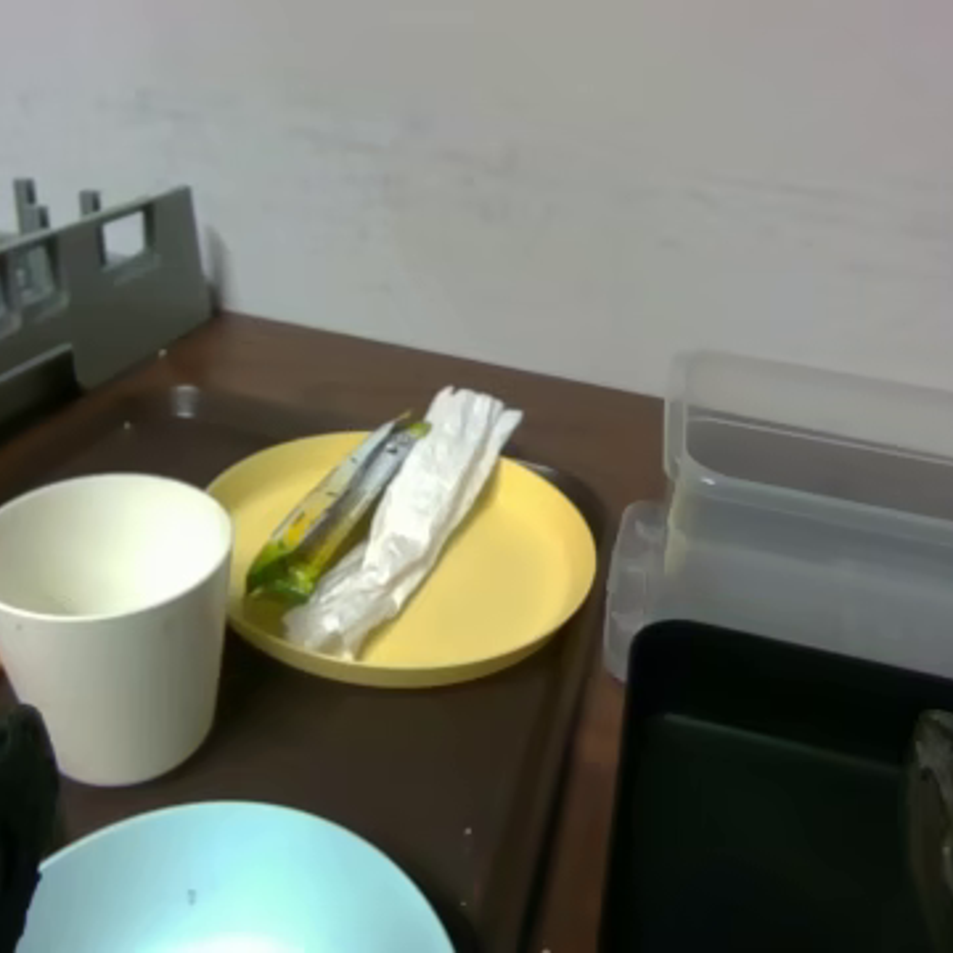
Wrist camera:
**how far forward along the gripper's axis is the light blue bowl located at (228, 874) relative to the finger tips
Tell me briefly.**
Around 3.7 inches to go.

**how far left-right is the light blue bowl relative to the hand
Tell me briefly.**
Should be 2.6 inches left.

**Am I supposed to move up or down in my camera frame to point at the light blue bowl? Tell me briefly.**
Down from the camera's view.

